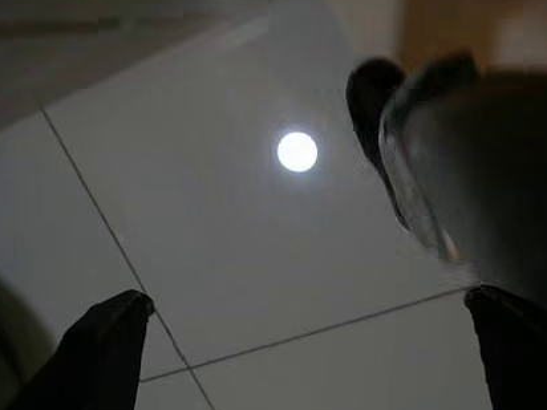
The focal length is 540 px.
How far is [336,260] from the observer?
2.116ft

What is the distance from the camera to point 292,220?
2.082 feet

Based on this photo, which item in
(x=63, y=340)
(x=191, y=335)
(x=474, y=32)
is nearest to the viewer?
(x=63, y=340)

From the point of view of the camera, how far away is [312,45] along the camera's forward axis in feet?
1.858

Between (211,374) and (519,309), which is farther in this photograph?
(211,374)

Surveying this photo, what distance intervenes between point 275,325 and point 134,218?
0.728ft

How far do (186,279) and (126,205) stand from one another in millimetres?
118

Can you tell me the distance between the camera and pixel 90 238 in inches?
26.17

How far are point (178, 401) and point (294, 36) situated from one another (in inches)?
19.79

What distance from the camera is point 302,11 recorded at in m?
0.555

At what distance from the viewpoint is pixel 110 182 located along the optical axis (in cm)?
63.9

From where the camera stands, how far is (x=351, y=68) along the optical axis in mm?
570

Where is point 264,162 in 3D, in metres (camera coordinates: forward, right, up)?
(0.615, -0.010, 0.049)

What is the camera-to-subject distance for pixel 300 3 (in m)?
0.553

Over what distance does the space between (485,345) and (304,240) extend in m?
0.538

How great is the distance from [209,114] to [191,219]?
12.9 cm

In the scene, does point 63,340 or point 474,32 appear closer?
point 63,340

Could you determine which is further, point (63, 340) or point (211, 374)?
point (211, 374)

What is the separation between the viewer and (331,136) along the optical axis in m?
0.597

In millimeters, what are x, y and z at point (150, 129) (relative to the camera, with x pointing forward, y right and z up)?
(614, -140, 87)

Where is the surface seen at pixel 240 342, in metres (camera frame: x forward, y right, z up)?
(0.692, -0.043, -0.180)

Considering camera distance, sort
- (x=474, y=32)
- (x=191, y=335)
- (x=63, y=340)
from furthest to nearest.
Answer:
(x=191, y=335), (x=474, y=32), (x=63, y=340)

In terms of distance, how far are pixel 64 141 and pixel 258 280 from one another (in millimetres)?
284
